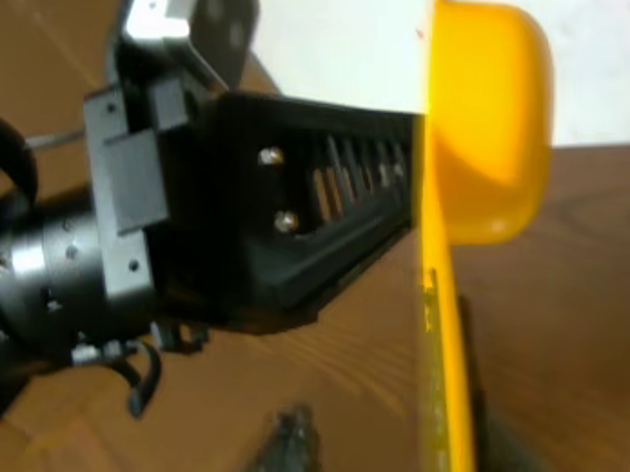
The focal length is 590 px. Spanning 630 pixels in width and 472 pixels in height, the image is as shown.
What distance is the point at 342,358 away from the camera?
1.902 ft

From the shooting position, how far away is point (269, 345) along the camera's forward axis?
0.676 metres

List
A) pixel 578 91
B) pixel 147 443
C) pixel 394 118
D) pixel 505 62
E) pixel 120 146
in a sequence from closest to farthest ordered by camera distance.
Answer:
pixel 505 62 → pixel 120 146 → pixel 394 118 → pixel 578 91 → pixel 147 443

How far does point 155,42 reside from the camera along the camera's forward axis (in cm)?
19.3

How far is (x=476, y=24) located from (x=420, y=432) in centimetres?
37.2

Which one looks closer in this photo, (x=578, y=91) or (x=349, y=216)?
(x=349, y=216)

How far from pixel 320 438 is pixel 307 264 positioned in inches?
15.17

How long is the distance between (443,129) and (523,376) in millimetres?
347

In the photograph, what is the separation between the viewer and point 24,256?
187mm

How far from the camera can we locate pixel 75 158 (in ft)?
2.602

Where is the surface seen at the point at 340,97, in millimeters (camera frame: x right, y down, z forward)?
(39, -199, 850)

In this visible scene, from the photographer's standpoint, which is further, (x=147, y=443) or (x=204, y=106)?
(x=147, y=443)

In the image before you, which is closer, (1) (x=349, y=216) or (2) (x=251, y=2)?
(1) (x=349, y=216)

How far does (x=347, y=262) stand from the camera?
0.172 m

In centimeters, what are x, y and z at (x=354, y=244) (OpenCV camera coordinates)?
(1.2, 0.2, 16.9)

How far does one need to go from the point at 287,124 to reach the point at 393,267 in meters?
0.481

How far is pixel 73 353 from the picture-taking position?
0.637 feet

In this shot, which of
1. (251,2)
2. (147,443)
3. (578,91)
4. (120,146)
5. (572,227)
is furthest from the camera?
(147,443)

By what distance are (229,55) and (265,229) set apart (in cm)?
7.5

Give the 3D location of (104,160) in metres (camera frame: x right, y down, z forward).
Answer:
(-0.055, -0.020, 0.160)

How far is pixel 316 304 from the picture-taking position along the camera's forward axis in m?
0.188

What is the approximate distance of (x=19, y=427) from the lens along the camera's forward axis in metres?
0.812

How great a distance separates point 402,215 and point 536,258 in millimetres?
392
